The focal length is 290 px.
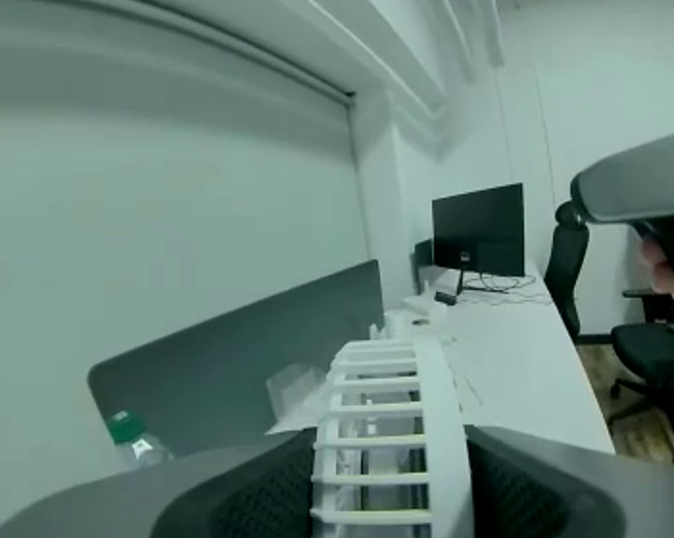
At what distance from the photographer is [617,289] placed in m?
1.485

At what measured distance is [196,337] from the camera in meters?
0.405

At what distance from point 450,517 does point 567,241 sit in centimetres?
176.6

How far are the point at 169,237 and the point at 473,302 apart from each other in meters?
1.048

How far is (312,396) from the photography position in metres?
0.504

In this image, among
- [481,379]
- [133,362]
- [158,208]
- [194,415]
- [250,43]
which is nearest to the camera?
[133,362]

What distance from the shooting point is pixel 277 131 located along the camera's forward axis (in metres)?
0.950

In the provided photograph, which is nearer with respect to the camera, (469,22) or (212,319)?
(212,319)

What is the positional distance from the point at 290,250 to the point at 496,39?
141.3 cm

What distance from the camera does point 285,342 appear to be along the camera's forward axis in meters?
0.557

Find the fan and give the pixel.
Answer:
(383,469)

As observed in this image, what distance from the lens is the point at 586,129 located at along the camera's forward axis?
146.2cm

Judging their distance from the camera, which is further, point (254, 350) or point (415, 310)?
point (415, 310)

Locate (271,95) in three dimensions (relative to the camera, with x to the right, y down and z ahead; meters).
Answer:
(-0.237, -0.595, 0.930)

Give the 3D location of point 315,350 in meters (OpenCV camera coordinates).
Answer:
(-0.050, 0.182, 0.638)

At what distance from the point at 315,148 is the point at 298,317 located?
77.0 cm

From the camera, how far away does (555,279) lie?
1.387 m

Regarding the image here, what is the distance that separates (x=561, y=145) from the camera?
1579 millimetres
